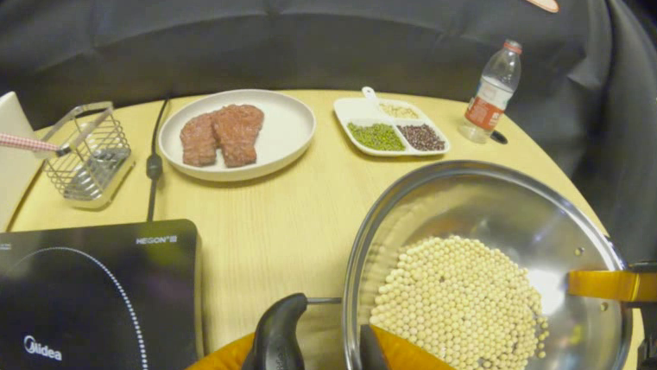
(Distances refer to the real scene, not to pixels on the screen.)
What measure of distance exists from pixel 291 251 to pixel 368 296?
3.39 inches

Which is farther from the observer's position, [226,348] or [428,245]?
[428,245]

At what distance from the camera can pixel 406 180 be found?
0.19m

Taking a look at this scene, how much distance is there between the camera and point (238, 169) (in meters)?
0.26

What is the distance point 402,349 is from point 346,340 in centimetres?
2.8

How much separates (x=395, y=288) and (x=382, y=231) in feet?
0.20

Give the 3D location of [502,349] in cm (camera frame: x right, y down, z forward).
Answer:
(15.2, 15.0, 15.7)

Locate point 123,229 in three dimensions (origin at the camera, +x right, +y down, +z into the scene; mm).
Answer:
(-162, 36, 172)

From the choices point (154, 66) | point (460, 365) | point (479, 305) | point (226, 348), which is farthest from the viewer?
point (154, 66)

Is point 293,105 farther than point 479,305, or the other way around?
point 293,105

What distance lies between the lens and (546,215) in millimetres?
209

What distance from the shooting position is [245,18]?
0.37 meters

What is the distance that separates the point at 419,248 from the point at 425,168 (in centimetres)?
7.9

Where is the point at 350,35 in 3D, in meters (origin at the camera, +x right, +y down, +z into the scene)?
(0.044, -0.302, 0.421)

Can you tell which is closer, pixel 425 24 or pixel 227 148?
pixel 227 148

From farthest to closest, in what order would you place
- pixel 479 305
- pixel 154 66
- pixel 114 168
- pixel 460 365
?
pixel 154 66, pixel 114 168, pixel 479 305, pixel 460 365

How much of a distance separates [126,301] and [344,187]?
0.793ft

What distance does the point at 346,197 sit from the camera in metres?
0.29

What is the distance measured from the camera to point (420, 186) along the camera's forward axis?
0.20 m

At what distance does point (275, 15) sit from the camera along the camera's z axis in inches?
14.76

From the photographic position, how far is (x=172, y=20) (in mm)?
329

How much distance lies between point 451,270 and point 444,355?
3.35 inches

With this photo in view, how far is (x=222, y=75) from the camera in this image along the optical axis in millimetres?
440
